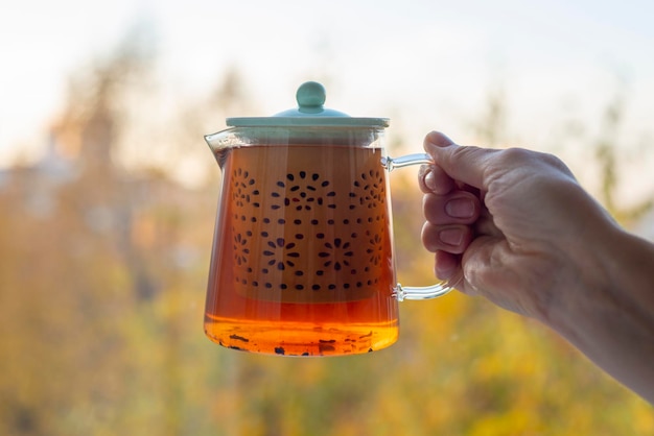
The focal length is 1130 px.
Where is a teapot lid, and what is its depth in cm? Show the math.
Pixel: (308, 113)
Edge pixels: (227, 119), (388, 119)
Size in pixels = 388 - 227 = 161 px
Actual size ~ 8.4 cm
Depth = focal length * actual size / size in pixels = 1130 * 8.4 / 161 = 59.0 cm
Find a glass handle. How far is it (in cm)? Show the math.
Pixel: (414, 289)
Edge pixels: (405, 155), (421, 298)
Size in pixels = sqrt((421 - 405)**2 + (298 - 155)**2) = 144 px
Actual size ~ 8.1 cm
Depth = focal length * actual size / size in pixels = 1130 * 8.1 / 144 = 63.6 cm
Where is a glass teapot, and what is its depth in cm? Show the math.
Pixel: (305, 234)
Edge pixels: (305, 83), (305, 355)
Size in pixels = 355 - 83 = 272 px
Actual size ~ 14.1 cm
Depth = focal length * actual size / size in pixels = 1130 * 14.1 / 272 = 58.6 cm
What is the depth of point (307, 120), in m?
0.574
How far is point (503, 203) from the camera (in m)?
0.612
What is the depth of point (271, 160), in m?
0.583
